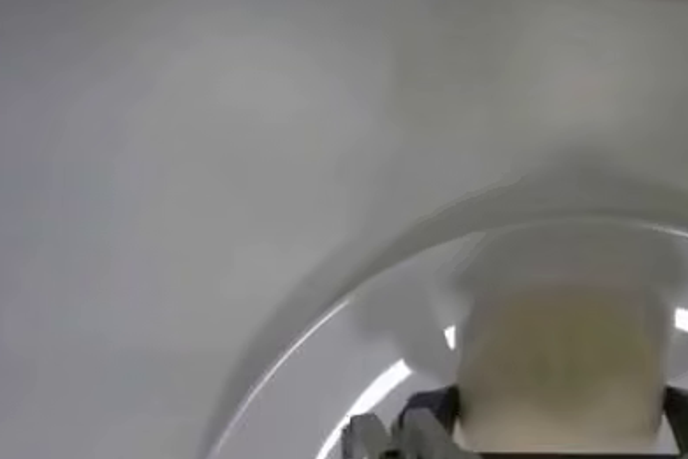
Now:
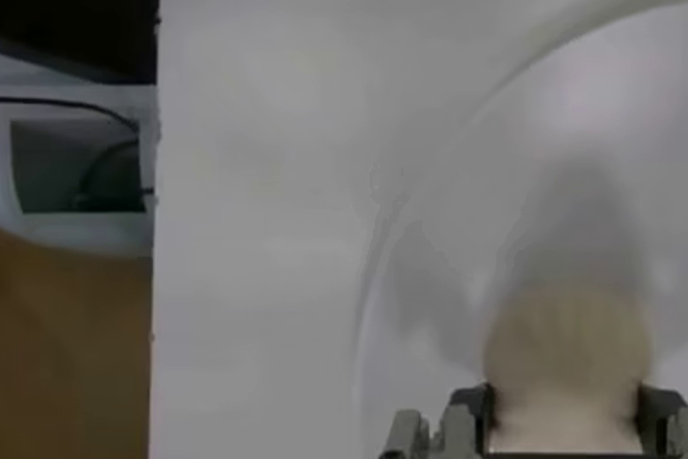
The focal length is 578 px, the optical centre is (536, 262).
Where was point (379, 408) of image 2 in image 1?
out of view
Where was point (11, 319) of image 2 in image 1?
out of view
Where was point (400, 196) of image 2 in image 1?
[233, 402]
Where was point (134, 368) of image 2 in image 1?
hidden
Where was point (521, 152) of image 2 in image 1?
[350, 372]
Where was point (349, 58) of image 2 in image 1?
[182, 256]
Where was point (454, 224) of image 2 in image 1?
[278, 449]
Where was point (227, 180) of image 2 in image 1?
[46, 386]
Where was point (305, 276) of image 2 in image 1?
out of view
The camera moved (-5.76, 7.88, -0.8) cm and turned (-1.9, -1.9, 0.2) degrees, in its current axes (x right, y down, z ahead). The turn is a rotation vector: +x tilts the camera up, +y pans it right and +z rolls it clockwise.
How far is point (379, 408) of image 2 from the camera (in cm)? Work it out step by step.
In image 1: out of view, so can't triangulate
Estimated depth ≈ 22.9 cm
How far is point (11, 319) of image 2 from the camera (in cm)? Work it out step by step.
In image 1: out of view, so can't triangulate
Estimated depth ≈ 100.4 cm
